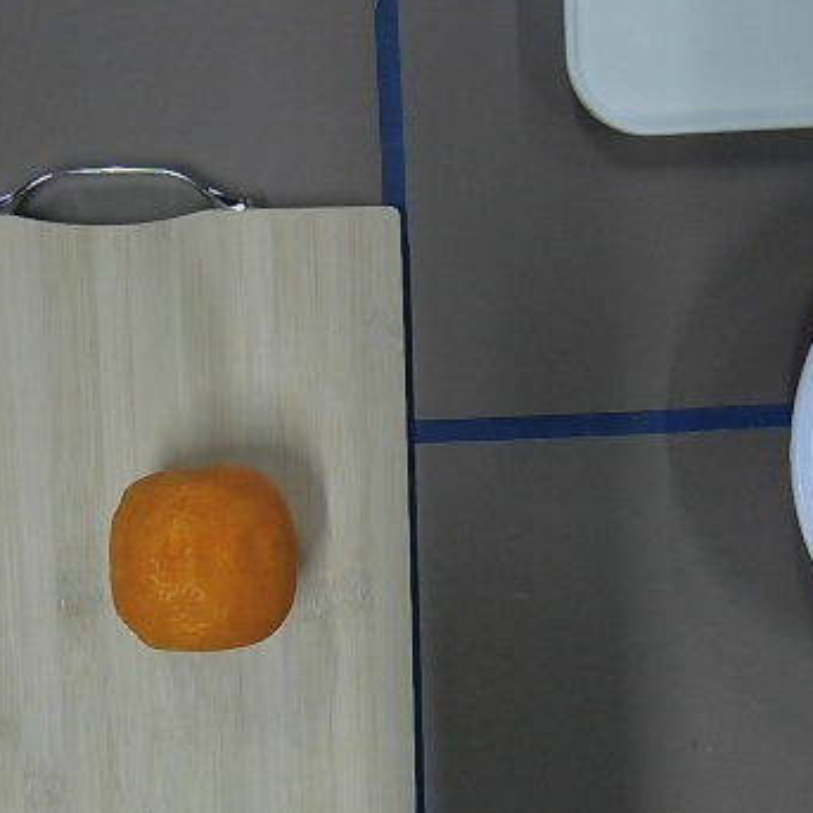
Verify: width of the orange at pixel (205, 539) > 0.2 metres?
Nope.
